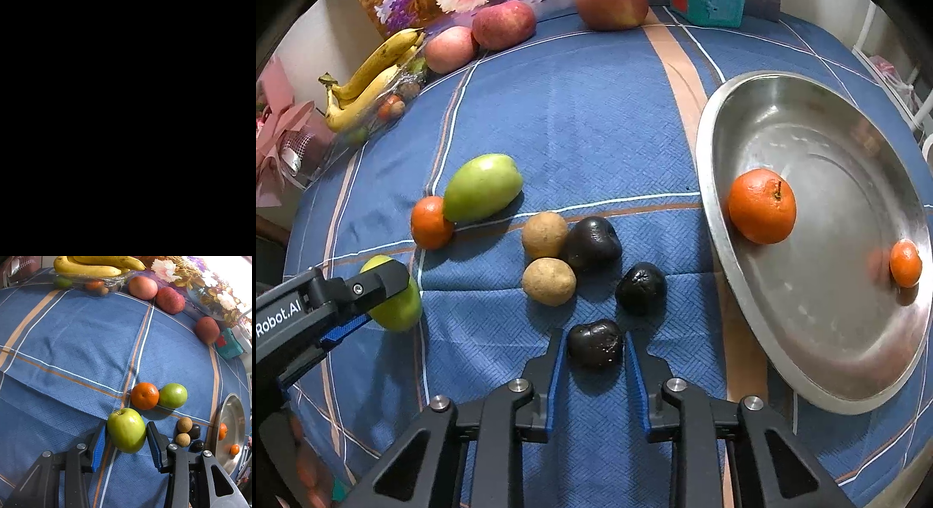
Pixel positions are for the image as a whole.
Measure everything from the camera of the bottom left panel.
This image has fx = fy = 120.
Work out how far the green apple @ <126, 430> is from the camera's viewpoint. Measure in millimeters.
approx. 99 millimeters
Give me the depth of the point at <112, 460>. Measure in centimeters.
approx. 13.0 centimeters
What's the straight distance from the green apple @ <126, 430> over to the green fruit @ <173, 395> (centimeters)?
approx. 8.3 centimeters
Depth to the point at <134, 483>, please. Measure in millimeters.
approx. 126 millimeters
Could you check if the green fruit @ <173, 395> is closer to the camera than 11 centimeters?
no
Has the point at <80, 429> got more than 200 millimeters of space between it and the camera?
no
